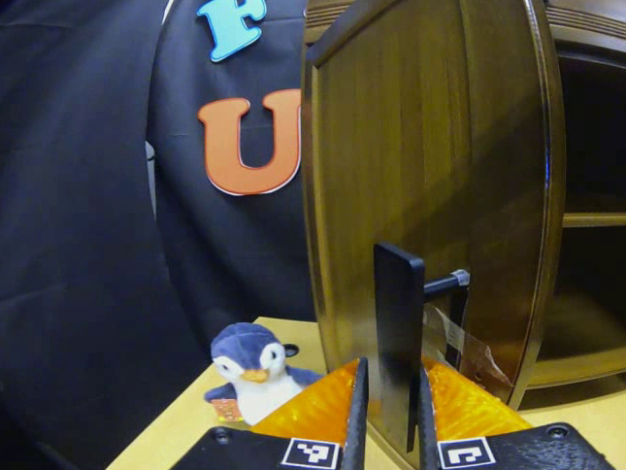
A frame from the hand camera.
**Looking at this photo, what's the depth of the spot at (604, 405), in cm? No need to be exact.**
26

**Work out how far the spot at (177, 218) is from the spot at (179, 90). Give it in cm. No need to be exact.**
39

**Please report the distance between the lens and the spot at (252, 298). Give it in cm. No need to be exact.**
89

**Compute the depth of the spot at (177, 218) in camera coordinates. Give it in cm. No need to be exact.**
81

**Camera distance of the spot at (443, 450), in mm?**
60

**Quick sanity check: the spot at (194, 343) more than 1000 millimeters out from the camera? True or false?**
False.

